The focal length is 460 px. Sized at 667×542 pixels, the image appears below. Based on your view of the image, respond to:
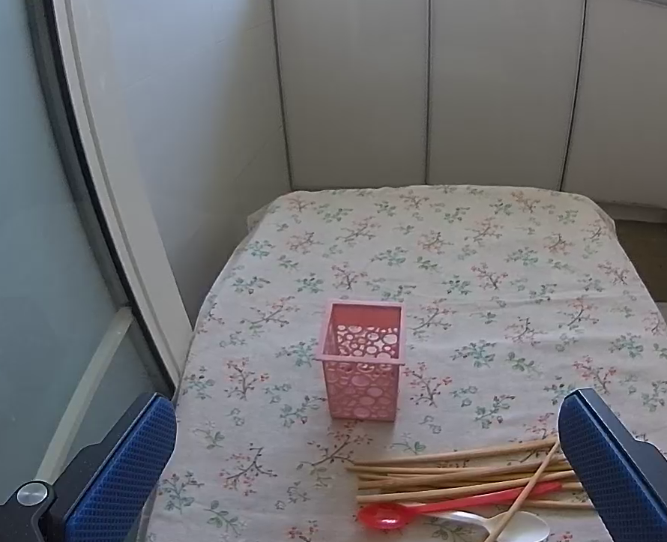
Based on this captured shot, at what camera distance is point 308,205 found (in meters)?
0.810

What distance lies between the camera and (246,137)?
3.336 feet

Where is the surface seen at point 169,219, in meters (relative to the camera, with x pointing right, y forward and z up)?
(-0.269, 0.723, 0.083)

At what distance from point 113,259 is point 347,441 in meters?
0.285

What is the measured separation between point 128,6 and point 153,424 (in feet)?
2.069

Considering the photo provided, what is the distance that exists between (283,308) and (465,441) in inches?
11.43

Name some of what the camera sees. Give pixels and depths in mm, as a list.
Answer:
- pink perforated holder (365, 361): 394 mm
- white spoon (506, 526): 340 mm
- red spoon (442, 507): 362 mm
- floral tablecloth (442, 260): 668 mm

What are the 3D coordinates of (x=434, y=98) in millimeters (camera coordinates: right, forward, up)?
(262, 1144, 456)

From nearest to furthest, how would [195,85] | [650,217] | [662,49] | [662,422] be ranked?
[662,422] < [195,85] < [662,49] < [650,217]

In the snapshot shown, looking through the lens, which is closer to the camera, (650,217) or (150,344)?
(150,344)

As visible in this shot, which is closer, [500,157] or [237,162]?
[237,162]

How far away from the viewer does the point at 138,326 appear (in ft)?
1.436

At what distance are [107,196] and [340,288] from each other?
1.151ft

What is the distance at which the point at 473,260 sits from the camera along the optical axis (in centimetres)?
66.3

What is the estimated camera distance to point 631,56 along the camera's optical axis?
3.101 ft

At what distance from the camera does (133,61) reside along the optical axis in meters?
0.564

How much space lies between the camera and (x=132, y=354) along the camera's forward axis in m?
0.428

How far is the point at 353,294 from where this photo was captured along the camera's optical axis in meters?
0.625
